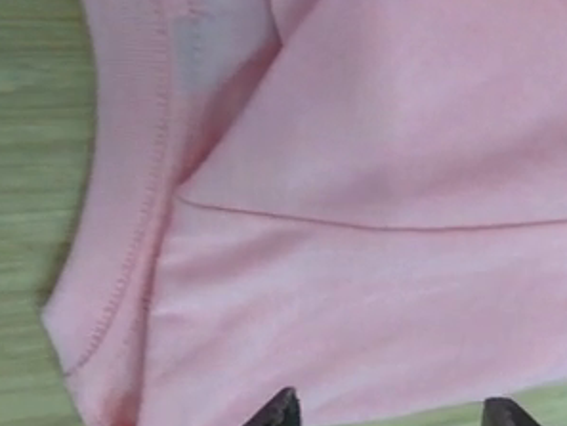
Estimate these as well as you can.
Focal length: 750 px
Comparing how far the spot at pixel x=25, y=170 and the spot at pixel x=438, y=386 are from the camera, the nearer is the spot at pixel x=25, y=170.
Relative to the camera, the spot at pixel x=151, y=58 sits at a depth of 6.9 inches.
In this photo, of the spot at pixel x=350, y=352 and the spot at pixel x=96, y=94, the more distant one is the spot at pixel x=350, y=352.
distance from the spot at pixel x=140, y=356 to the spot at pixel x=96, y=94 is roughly 3.0 inches
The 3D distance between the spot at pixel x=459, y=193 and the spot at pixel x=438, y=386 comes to 3.0 inches.
